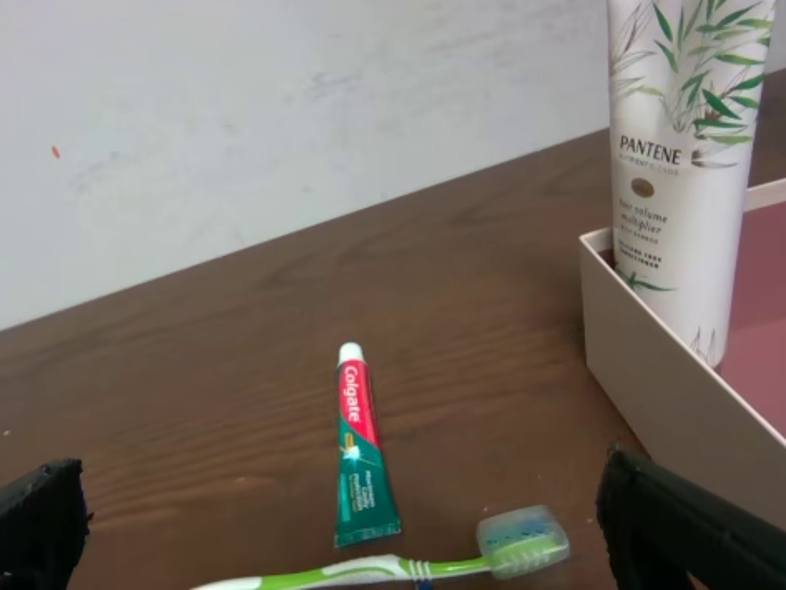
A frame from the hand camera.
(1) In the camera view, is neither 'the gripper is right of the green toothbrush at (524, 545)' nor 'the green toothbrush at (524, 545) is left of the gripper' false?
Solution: no
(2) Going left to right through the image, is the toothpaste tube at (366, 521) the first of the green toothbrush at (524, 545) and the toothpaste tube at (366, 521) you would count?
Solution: yes
